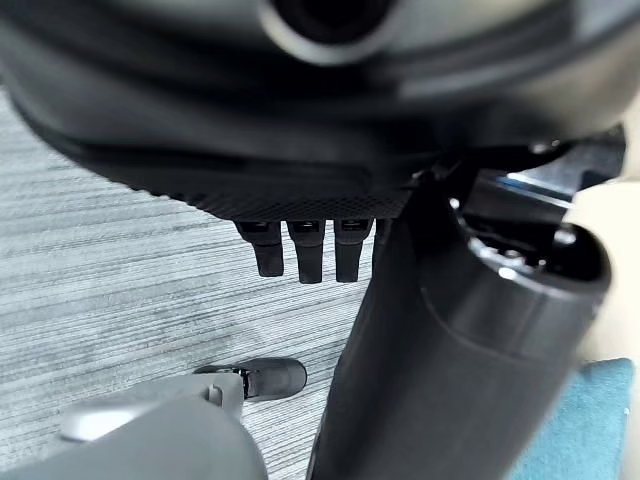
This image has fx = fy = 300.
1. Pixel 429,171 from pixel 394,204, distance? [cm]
About 2.0 cm.
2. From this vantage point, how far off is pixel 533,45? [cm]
About 4.2 cm.
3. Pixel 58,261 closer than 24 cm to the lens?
No.
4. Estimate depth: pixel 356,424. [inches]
About 2.9 in.
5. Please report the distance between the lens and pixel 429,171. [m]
About 0.063 m.
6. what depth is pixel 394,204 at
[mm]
About 83 mm.
